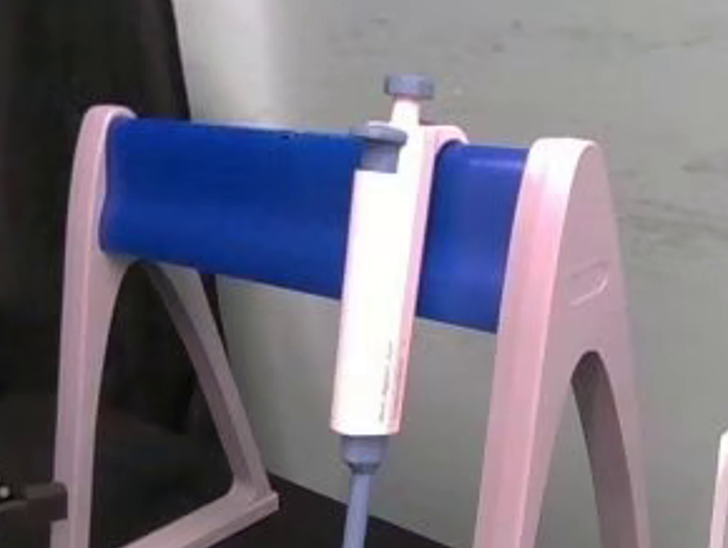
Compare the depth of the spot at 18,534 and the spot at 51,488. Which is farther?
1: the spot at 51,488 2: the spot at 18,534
2
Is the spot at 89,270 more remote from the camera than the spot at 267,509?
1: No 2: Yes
1
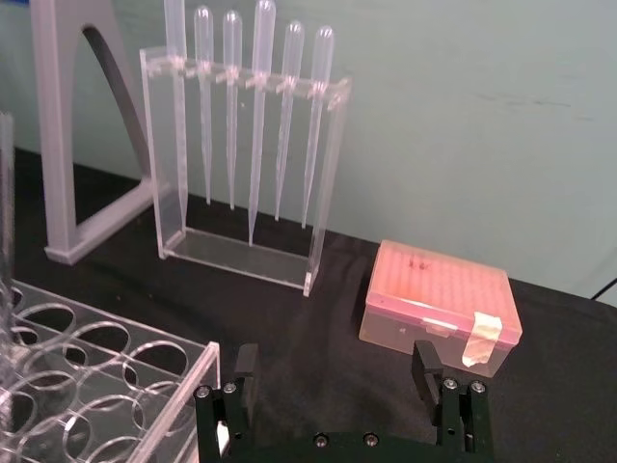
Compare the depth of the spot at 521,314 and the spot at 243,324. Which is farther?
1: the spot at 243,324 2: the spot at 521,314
2
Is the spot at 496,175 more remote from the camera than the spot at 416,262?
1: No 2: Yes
2
